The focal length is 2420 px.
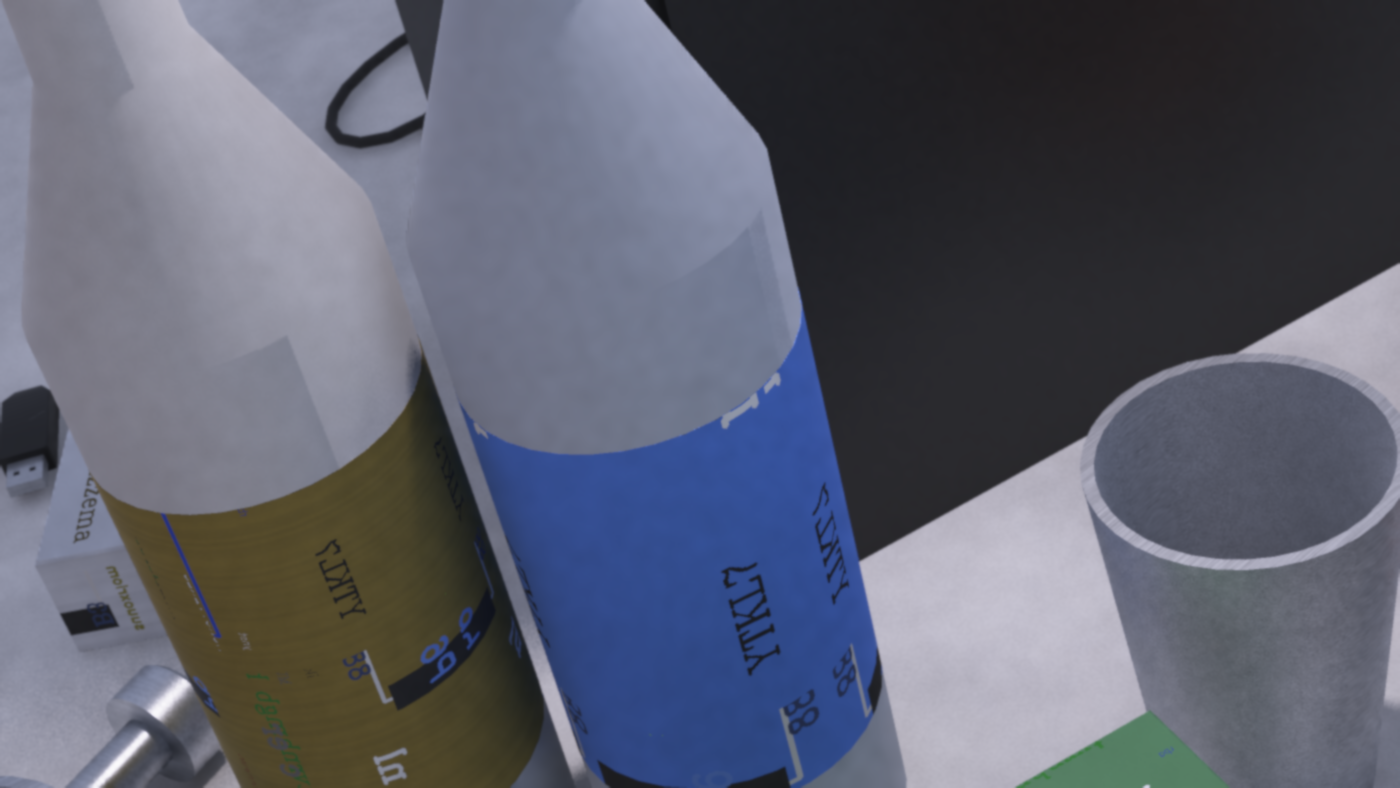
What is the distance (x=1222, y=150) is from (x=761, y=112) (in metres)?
0.152

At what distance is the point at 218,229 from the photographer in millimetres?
469

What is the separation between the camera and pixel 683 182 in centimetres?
46.4

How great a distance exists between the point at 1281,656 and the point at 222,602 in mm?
225

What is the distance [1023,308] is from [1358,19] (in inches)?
4.81

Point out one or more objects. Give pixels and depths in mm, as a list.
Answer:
- cup (1260, 627): 505 mm

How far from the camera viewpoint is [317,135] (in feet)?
2.964

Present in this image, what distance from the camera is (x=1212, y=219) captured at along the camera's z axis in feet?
2.196

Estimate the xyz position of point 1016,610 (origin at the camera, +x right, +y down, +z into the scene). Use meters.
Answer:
(0.084, 0.057, 0.640)

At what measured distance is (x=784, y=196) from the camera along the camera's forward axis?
591 millimetres

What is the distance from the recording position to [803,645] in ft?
1.747

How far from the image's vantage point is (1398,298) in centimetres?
70.6

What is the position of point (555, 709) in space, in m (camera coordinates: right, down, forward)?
(-0.039, 0.084, 0.646)

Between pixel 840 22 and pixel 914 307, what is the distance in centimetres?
8.9

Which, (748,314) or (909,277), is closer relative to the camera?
(748,314)

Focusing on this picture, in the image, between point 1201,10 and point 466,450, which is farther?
point 466,450

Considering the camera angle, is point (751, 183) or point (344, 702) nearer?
point (751, 183)

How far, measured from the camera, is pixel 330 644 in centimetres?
52.2
